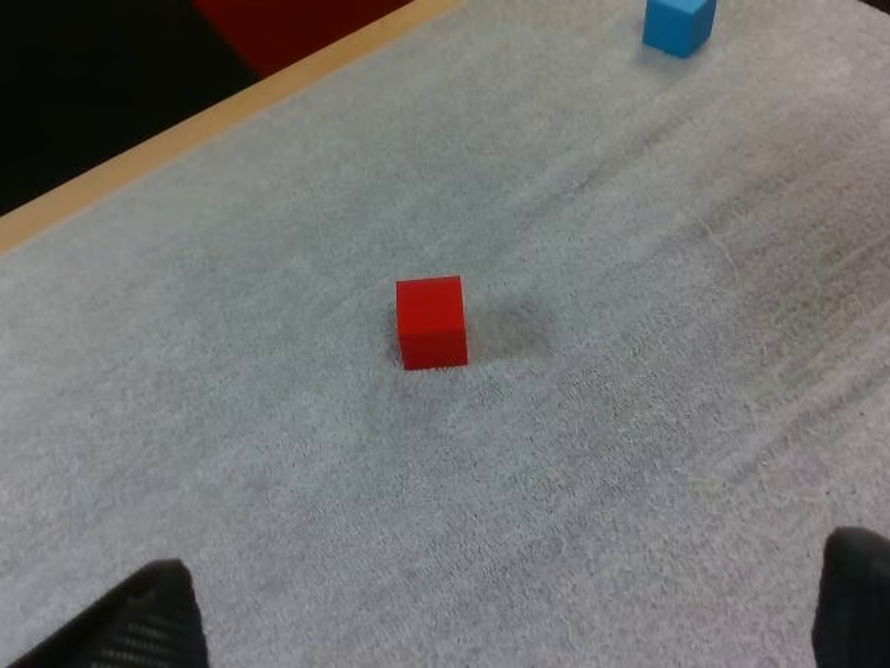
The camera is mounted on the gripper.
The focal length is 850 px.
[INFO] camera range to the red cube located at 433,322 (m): 0.465
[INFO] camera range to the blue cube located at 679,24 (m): 0.618
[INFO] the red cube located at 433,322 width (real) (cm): 3.8
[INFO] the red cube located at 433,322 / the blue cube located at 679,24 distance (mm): 319
